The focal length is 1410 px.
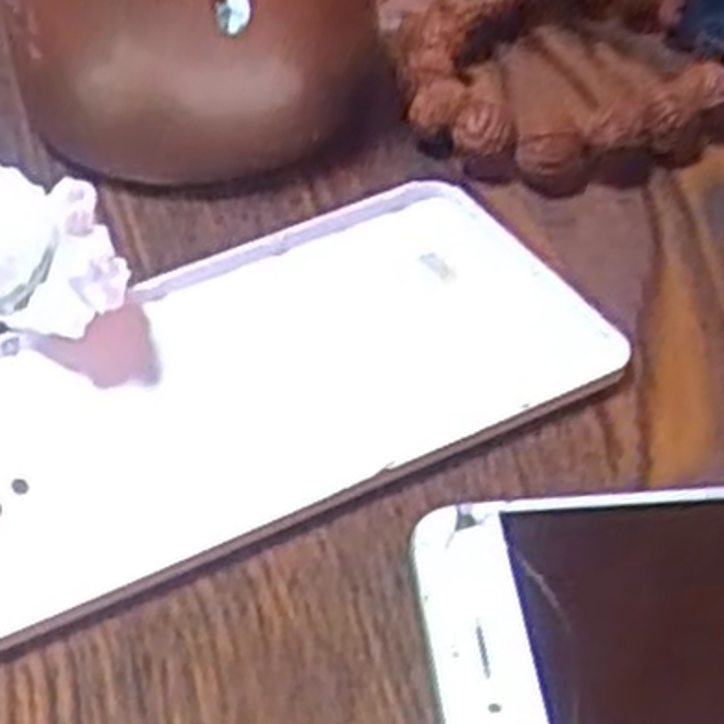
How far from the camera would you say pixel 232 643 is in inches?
9.47

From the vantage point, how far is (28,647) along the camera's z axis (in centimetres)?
23.3

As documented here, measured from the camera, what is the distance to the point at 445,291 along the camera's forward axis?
0.308 metres

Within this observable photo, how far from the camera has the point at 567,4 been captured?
37.5cm

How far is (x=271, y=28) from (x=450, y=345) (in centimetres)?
7.9

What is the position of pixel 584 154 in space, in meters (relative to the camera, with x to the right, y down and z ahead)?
(0.049, -0.046, 0.329)

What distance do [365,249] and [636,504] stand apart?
9.1 centimetres

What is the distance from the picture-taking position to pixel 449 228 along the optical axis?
1.023 ft

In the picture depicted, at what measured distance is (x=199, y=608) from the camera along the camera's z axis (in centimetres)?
24.3

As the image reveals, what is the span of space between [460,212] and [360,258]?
24mm

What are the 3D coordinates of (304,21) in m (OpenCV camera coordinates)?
(-0.013, -0.074, 0.316)

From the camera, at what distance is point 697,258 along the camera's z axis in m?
0.313

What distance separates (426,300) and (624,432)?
2.21 inches

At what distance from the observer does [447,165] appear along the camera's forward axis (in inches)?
12.90

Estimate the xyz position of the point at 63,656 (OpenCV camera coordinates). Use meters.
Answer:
(-0.051, 0.050, 0.234)

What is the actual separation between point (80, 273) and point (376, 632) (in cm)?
8.7

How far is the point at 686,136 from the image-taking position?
336mm

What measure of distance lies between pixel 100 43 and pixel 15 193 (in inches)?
1.69
